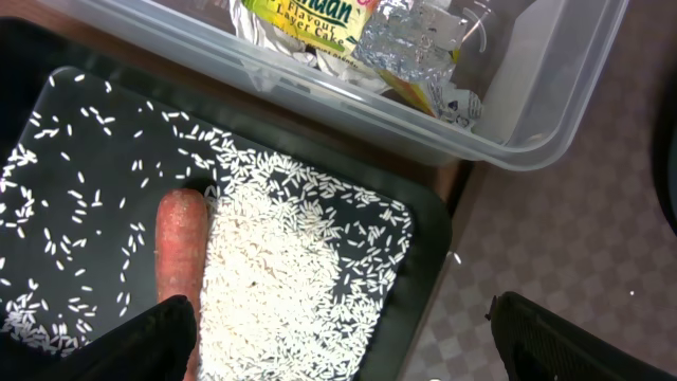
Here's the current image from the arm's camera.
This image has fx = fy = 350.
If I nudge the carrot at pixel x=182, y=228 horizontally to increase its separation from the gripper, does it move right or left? Left
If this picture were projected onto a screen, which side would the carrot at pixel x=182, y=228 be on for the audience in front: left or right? Left
